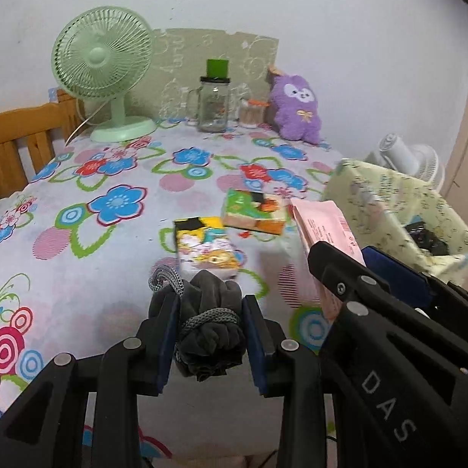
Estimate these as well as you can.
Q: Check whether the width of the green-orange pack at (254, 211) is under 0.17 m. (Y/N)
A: Y
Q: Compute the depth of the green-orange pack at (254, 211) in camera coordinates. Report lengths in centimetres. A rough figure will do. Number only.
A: 27
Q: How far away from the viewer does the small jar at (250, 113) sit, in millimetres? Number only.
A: 562
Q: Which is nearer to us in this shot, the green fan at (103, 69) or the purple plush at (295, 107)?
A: green fan
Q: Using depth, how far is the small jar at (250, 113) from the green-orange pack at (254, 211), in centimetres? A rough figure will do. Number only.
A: 43
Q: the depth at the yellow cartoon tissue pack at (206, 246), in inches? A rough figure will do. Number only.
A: 9
